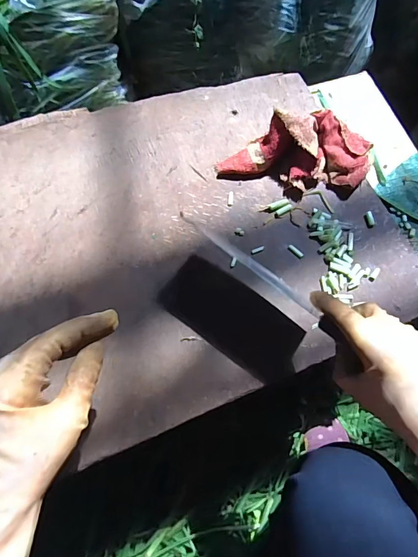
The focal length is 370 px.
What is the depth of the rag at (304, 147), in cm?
50.3
